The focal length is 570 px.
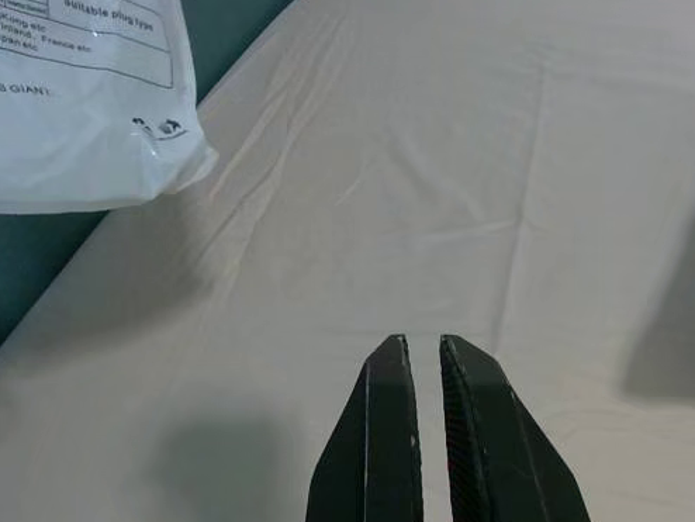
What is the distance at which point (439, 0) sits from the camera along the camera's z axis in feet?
2.54

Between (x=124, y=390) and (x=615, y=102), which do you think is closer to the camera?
(x=124, y=390)

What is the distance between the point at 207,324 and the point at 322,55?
15.85 inches

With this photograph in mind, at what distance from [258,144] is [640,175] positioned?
0.37 meters

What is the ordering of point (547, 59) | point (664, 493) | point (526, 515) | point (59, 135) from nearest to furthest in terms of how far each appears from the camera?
point (526, 515)
point (59, 135)
point (664, 493)
point (547, 59)

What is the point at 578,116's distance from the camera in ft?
1.81

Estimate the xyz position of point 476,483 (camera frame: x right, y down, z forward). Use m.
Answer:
(0.017, 0.029, 0.072)

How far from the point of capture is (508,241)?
1.504 feet

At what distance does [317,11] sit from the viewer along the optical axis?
31.11 inches

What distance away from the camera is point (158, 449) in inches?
15.64

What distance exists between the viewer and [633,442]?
1.097ft

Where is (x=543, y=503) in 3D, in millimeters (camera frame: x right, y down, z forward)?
(24, 29, 67)

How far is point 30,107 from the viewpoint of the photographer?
203 millimetres

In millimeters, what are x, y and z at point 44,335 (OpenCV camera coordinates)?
(-247, 61, 475)

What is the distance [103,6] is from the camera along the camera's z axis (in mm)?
242

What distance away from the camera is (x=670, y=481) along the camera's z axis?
31.6 centimetres

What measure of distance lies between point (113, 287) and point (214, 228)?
100 mm

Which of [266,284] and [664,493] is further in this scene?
[266,284]

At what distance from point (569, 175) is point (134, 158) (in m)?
0.39

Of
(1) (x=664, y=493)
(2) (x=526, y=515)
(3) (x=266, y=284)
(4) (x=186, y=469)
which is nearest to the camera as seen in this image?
(2) (x=526, y=515)

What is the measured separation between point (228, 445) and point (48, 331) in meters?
0.20

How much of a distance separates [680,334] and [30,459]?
1.517ft

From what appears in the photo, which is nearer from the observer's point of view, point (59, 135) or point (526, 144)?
point (59, 135)
